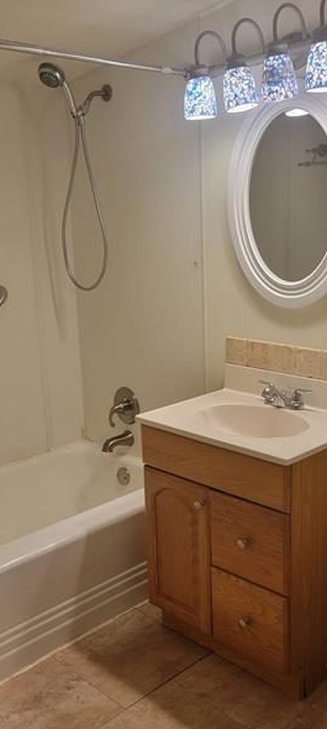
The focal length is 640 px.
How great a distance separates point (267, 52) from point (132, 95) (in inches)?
31.5

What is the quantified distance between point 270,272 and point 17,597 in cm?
134

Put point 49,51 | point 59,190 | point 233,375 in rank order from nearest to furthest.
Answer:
point 49,51 < point 233,375 < point 59,190

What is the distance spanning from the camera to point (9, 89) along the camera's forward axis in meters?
2.70

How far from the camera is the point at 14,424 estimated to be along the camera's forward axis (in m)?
2.94

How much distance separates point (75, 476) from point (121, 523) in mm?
811

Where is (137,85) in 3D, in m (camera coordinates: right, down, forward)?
(-0.10, -1.09, 2.51)

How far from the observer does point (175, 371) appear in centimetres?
261

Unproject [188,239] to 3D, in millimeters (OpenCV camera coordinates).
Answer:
(94, -477, 2440)

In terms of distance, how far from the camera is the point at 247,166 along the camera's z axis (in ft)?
7.09

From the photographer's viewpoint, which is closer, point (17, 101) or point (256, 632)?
point (256, 632)

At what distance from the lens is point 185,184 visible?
240 cm

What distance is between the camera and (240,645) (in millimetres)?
1904

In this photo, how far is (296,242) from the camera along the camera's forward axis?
2.07 meters

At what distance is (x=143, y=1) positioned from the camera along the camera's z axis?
6.69 feet

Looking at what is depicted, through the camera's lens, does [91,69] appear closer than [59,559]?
No

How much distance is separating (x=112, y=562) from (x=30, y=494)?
775mm

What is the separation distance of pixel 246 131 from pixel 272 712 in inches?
70.8

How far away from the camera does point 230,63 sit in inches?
77.9

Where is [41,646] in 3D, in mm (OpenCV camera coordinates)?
(-401, 925, 2072)

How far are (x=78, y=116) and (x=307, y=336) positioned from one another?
1260 mm

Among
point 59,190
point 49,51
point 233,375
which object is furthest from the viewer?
point 59,190

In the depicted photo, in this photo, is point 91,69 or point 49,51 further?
point 91,69
